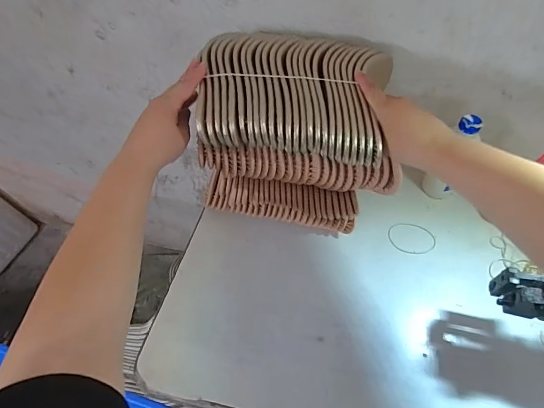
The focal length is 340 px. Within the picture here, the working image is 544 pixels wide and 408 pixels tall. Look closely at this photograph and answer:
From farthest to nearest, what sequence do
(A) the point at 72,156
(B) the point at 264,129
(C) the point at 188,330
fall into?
(A) the point at 72,156 > (C) the point at 188,330 > (B) the point at 264,129

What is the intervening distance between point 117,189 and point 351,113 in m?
0.29

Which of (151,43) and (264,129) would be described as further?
(151,43)

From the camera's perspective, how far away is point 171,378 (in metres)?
0.50

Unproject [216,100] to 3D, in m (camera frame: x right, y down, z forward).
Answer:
(-0.069, -0.130, 0.432)

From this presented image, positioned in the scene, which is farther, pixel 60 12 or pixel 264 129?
pixel 60 12

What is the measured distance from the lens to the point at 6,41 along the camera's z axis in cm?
71.0

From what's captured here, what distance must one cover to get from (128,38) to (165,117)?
0.33 m

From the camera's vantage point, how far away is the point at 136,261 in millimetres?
385

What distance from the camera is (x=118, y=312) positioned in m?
0.34

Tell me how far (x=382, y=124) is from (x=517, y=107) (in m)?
0.31

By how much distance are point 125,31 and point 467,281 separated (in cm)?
75.0

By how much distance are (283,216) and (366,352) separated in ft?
0.82

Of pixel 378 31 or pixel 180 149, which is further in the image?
pixel 378 31

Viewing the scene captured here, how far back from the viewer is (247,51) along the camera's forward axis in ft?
1.57

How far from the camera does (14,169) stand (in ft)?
4.10

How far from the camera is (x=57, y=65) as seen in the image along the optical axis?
2.421ft

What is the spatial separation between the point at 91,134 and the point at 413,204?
0.84 m

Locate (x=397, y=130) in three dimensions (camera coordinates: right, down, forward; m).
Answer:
(0.151, -0.088, 0.394)

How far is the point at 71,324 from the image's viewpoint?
30.6 centimetres

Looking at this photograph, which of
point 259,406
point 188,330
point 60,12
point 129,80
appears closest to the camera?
point 259,406

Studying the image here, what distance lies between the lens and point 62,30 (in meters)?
0.66

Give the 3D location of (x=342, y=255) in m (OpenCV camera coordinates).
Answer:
(0.124, 0.089, 0.578)
